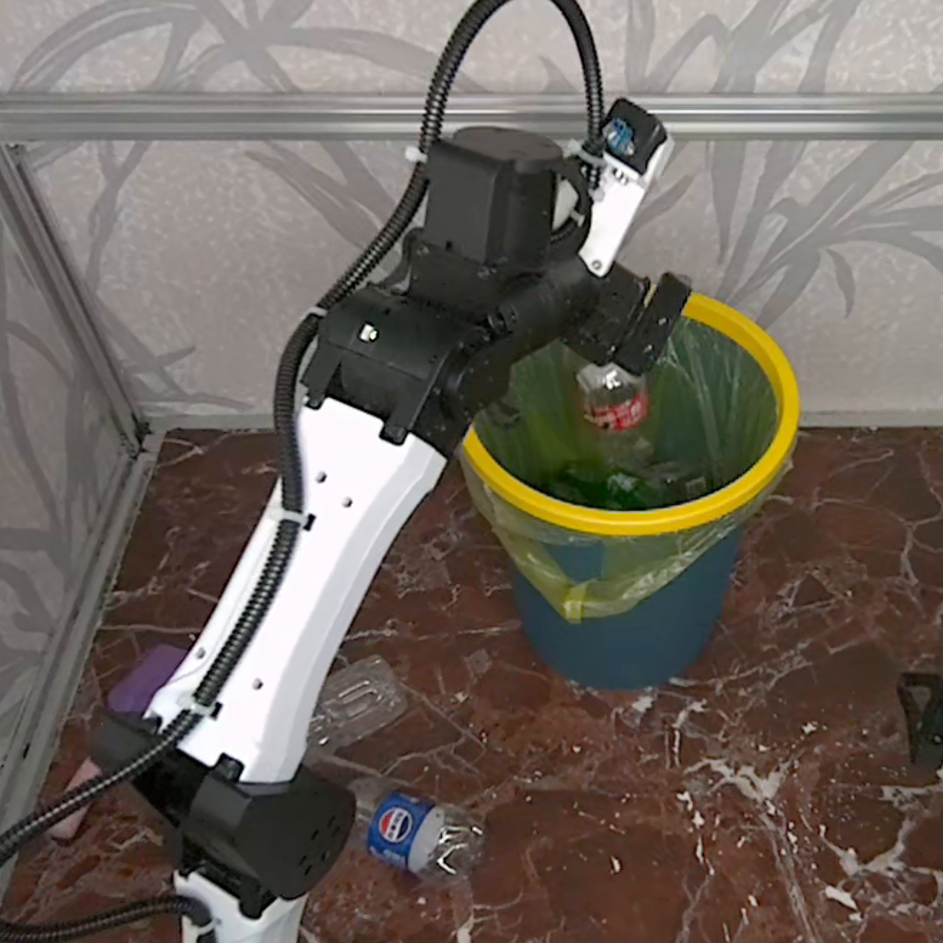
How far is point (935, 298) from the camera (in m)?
1.162
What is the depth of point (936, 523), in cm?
115.9
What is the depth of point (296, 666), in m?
0.496
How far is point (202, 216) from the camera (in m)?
1.069
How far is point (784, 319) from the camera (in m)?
1.187
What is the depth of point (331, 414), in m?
0.507
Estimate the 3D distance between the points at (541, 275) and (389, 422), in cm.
15.1
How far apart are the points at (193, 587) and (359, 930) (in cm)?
41.3
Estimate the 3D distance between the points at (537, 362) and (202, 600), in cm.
44.3
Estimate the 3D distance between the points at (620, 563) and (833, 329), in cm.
51.5
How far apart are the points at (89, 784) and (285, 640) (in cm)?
10.2
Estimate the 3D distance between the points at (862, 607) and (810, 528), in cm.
11.3
